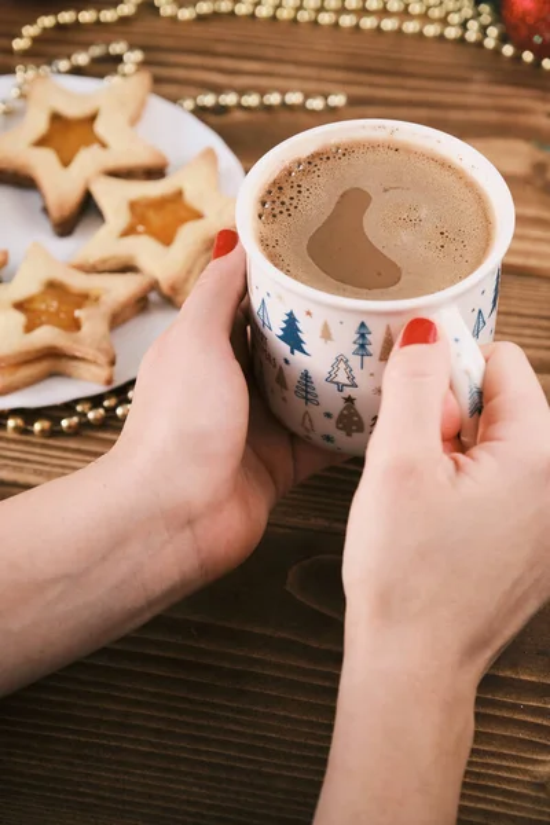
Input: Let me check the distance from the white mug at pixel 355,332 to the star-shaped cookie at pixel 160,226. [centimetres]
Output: About 18.0 cm.
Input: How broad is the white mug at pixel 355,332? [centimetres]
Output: About 7.5 cm.
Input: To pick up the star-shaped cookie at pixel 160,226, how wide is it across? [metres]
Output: About 0.064 m.
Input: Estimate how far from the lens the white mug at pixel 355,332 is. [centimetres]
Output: About 39.7 cm.
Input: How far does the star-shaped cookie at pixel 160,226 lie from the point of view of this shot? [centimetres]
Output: About 55.6 cm.
